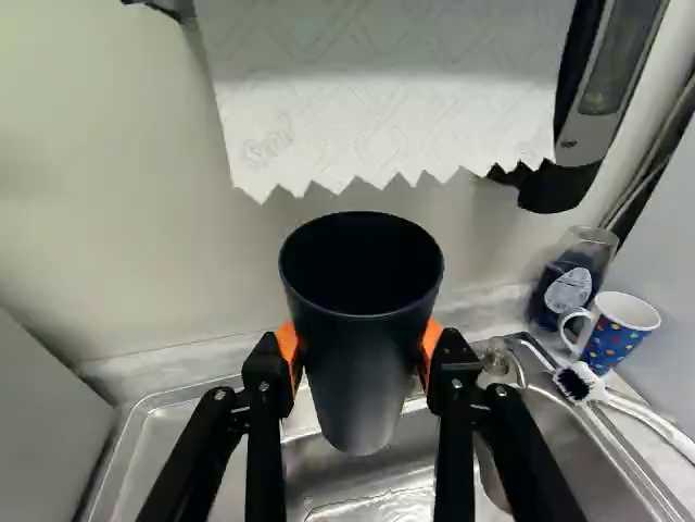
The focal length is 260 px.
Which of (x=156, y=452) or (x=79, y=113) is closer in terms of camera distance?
(x=79, y=113)

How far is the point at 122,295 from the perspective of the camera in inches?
14.86

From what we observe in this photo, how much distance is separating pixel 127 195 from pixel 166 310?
18.5 centimetres

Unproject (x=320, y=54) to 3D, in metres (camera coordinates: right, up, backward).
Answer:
(-0.018, 0.109, -0.130)

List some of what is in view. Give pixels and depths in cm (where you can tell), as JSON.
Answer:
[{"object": "brush", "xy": [608, 398], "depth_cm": 42.4}, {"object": "hanging paper towel", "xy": [380, 87], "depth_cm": 14.0}, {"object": "black cup", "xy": [361, 359]}, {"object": "dotted mug", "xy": [614, 343], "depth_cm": 41.5}, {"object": "clear bottle", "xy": [567, 284]}]

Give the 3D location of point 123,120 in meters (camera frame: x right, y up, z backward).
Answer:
(-0.245, 0.159, -0.266)

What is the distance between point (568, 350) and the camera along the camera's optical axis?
1.721 ft

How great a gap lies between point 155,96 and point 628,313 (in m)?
0.72

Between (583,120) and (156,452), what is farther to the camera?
(156,452)

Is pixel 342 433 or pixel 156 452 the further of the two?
pixel 156 452

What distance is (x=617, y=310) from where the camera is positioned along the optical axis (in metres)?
0.42

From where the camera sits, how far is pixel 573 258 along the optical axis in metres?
0.45

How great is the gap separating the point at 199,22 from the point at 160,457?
1.820ft

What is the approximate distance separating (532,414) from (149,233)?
68.8 centimetres

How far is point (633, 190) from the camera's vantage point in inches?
17.44

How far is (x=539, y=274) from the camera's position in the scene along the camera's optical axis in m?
0.54

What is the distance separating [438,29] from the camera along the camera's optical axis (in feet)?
0.45

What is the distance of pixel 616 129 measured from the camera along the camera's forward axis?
0.937 feet
